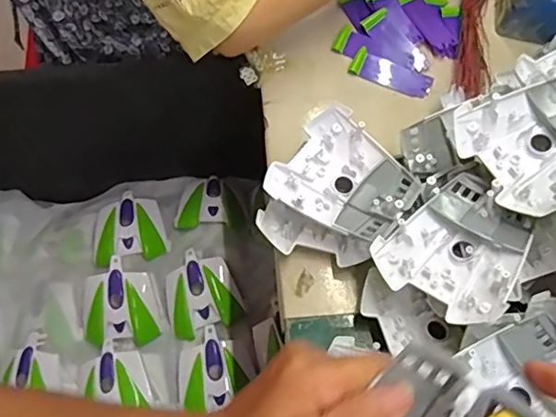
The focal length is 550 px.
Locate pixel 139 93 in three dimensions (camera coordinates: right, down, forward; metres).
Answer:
(-0.170, -0.142, 0.684)

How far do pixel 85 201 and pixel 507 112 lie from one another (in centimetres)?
60.4

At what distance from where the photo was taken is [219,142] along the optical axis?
0.780m

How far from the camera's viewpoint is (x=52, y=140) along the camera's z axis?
2.311 feet

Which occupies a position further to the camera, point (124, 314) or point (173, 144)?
point (173, 144)

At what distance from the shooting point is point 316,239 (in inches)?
17.97

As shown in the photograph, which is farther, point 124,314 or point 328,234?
point 124,314

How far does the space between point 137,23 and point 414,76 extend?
1.106ft

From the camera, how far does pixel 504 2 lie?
0.570 metres

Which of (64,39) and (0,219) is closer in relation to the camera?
(64,39)

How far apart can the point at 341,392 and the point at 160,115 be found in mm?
543

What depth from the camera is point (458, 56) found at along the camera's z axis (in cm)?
54.4

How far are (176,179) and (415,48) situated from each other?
409 mm

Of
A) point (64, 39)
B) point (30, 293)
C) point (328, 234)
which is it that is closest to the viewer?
point (328, 234)

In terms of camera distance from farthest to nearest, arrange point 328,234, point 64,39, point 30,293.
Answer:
point 30,293 → point 64,39 → point 328,234

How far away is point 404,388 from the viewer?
10.15 inches

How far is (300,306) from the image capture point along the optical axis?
0.450 m

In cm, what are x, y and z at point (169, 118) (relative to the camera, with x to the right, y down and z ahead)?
(-14.3, -12.0, 73.5)

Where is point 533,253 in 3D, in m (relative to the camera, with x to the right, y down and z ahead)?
(0.192, 0.034, 0.414)

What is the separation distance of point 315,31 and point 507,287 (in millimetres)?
324

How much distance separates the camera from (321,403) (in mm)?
258

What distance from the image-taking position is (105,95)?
2.194ft

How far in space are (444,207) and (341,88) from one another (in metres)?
0.175
